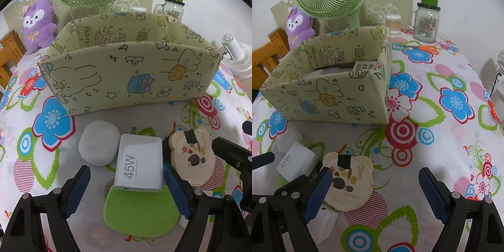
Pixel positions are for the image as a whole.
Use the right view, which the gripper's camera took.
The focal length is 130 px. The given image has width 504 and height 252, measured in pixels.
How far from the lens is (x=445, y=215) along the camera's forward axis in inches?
2.16

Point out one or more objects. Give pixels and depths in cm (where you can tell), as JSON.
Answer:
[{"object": "bear tin", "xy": [348, 183], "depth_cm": 14.3}, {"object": "patterned box", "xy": [327, 101], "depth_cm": 14.1}, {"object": "cotton-swab cup", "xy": [393, 23]}, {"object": "small white adapter", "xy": [326, 223], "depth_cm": 10.1}, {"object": "remote", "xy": [364, 66], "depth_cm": 22.3}, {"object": "green fan", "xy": [331, 4]}]

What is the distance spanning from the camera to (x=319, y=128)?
199mm

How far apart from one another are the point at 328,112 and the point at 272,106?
218mm

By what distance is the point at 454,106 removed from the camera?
0.668 feet

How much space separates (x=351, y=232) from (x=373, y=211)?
0.044 metres

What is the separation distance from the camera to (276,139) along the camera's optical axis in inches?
7.71

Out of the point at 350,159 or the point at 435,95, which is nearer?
the point at 350,159

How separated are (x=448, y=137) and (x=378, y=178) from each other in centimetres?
12.4

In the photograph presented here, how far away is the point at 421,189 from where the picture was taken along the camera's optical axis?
0.475 feet

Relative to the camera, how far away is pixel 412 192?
5.69 inches

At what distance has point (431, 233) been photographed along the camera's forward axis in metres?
0.113

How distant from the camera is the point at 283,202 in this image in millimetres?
56

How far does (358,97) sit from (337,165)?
88 mm

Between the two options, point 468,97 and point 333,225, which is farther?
point 468,97

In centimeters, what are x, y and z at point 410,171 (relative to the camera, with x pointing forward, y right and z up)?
(15.8, 4.4, -6.1)

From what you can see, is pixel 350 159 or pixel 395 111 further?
pixel 395 111

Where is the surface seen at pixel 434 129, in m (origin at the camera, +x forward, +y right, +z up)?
(0.185, 0.088, -0.004)
